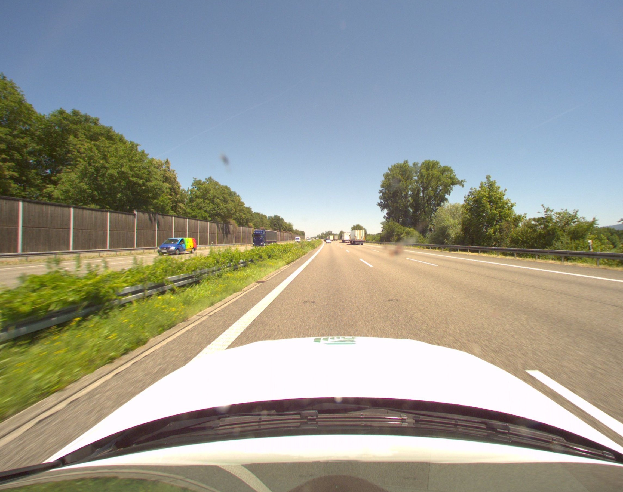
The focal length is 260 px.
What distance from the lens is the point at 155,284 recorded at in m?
6.25

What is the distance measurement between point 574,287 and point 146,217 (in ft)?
137

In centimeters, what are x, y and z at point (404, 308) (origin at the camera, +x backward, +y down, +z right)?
(-565, 134, 204)

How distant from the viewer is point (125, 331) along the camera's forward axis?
13.6ft

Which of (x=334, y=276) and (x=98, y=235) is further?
(x=98, y=235)

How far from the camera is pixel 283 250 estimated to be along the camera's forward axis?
67.6 feet

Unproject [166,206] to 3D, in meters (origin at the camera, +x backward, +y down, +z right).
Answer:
(-43.42, -6.30, -22.69)

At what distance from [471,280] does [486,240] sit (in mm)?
20921

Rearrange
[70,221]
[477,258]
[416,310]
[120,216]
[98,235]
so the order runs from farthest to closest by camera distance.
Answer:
[120,216], [98,235], [70,221], [477,258], [416,310]

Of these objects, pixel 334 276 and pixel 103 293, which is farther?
pixel 334 276

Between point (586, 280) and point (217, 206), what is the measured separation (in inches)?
2283

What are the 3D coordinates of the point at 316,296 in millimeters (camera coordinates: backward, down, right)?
(-7277, 1362, 177)

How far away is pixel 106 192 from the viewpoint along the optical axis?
32.0 meters

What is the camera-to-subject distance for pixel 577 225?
55.9 ft

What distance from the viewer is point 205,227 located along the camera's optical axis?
53311 mm

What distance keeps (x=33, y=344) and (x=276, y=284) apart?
19.7 feet

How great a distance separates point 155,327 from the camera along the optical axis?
459cm

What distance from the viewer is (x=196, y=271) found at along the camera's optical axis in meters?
7.89

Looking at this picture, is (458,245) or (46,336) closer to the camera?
(46,336)

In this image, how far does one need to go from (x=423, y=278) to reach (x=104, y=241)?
1313 inches

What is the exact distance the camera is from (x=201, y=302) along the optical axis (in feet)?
20.9

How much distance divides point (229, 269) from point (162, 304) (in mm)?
5459

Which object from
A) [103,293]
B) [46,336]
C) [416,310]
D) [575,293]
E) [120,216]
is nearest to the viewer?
[46,336]
